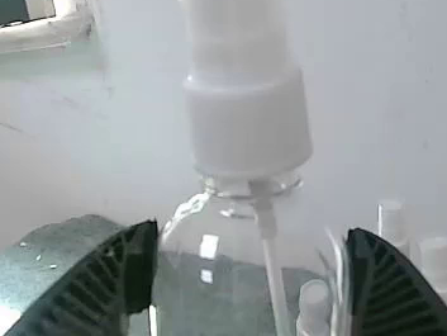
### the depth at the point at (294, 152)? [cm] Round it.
10 cm

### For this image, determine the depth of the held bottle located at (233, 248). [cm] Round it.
11 cm

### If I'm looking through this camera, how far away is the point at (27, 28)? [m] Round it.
0.72 m

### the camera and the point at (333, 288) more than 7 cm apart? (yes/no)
Yes

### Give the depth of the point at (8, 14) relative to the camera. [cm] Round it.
80 cm

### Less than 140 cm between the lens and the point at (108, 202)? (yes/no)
Yes

